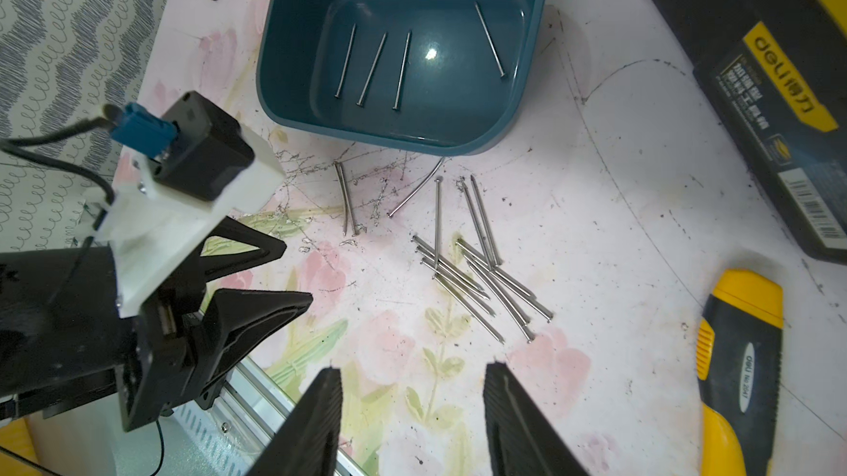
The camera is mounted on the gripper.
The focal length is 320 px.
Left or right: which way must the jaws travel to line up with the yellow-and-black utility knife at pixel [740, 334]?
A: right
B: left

A

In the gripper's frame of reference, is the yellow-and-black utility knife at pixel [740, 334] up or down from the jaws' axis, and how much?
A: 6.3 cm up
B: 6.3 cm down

B

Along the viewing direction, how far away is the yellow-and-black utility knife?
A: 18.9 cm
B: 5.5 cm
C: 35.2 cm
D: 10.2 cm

A

